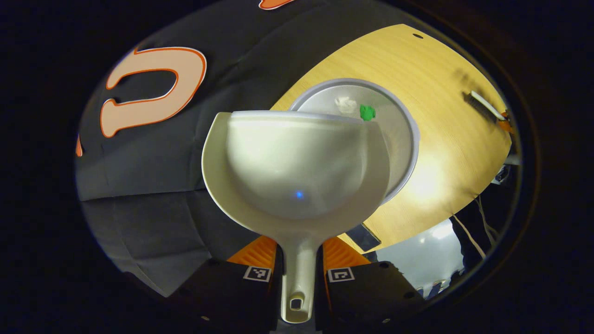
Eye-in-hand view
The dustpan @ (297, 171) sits 150 mm from the camera.
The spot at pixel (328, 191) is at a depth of 147 mm.
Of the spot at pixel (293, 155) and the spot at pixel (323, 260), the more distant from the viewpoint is the spot at pixel (293, 155).
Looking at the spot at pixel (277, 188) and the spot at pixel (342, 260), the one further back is the spot at pixel (277, 188).
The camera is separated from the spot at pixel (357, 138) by 146 mm.
